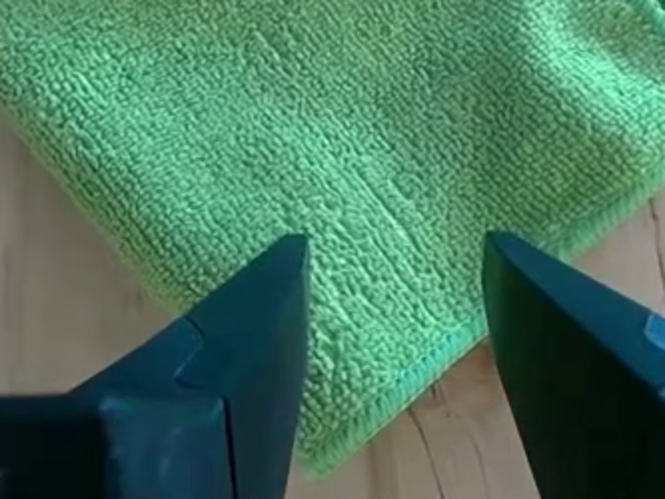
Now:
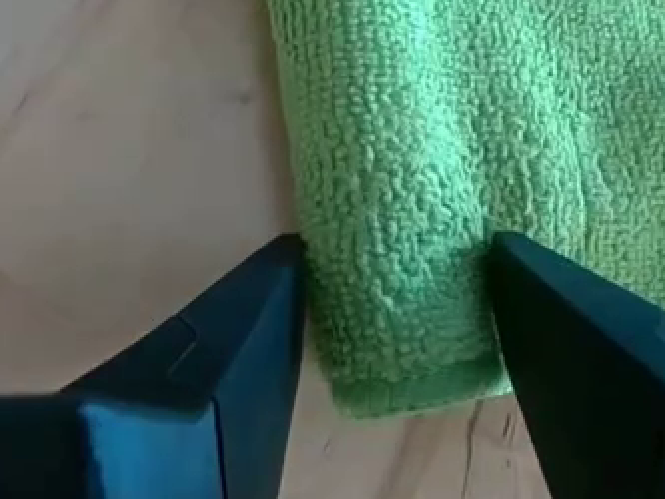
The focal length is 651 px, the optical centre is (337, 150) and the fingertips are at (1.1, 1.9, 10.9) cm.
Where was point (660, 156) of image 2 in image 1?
[433, 150]
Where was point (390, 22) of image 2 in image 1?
[179, 222]
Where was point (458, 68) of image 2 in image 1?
[251, 197]
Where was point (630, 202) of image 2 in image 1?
[429, 199]
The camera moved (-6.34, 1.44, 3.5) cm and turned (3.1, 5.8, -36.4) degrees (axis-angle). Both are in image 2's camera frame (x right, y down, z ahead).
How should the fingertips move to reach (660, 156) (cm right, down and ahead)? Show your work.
Match in image 1: (433, 150)
Lens distortion: small
With the camera's turn undone = (433, 150) rotated by (-3.1, -5.8, 36.4) degrees = (342, 219)
Disparity in x = 342 - 660 = -318 px
Pixels from centre = 342 - 337 = 5 px
Depth = (focal length · move right - pixels from centre · move ahead) / disparity = (651 · (-6.34) - 5 · 3.5) / (-318) = (-4127.34 - 17.5) / (-318) = -4144.84 / (-318) = 13.0 cm
Right of the camera = (x - centre x) · depth / focal length = (660 - 337) · 13.0 / 651 = 6.5 cm
Down from the camera = (y - centre y) · depth / focal length = (156 - 150) · 13.0 / 651 = 0.1 cm
From the fingertips = (right, down, depth) - fingertips = (6.5, 0.1, 13.0) - (1.1, 1.9, 10.9) = (5.4, -1.8, 2.1) cm
Would closing now pinch that exact spot? no
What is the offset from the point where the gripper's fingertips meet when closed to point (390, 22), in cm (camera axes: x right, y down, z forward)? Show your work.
Match in image 1: (179, 222)
Lens distortion: small
With the camera's turn undone = (179, 222) rotated by (-3.1, -5.8, 36.4) degrees = (87, 126)
Disparity in x = 87 - 390 = -303 px
Pixels from centre = 87 - 337 = -250 px
Depth = (focal length · move right - pixels from centre · move ahead) / disparity = (651 · (-6.34) - (-250) · 3.5) / (-303) = (-4127.34 - (-875)) / (-303) = -3252.34 / (-303) = 10.7 cm
Right of the camera = (x - centre x) · depth / focal length = (390 - 337) · 10.7 / 651 = 0.9 cm
Down from the camera = (y - centre y) · depth / focal length = (22 - 150) · 10.7 / 651 = -2.1 cm
From the fingertips = (right, down, depth) - fingertips = (0.9, -2.1, 10.7) - (1.1, 1.9, 10.9) = (-0.2, -4.0, -0.2) cm
Would closing now pinch that exact spot? no
